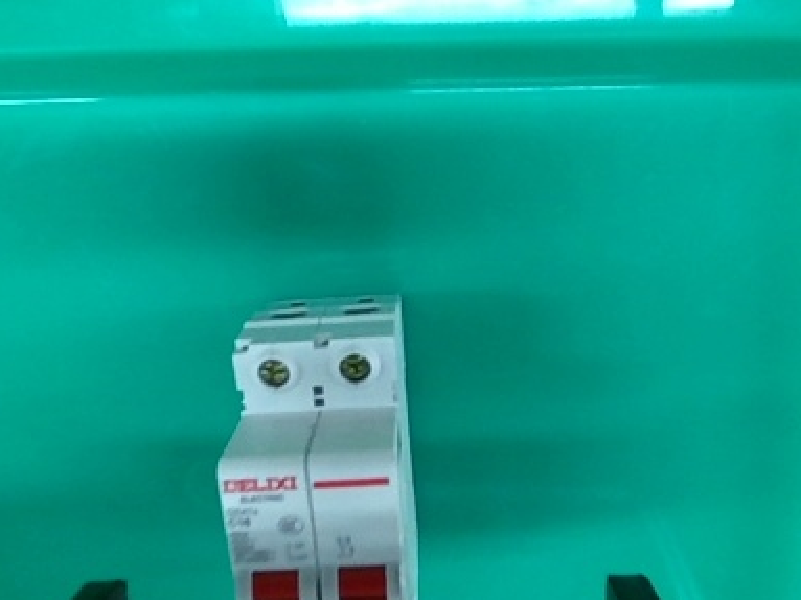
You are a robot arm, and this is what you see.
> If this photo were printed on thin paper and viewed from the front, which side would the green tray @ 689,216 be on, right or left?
right
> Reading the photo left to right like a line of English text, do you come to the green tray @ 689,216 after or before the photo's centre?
after
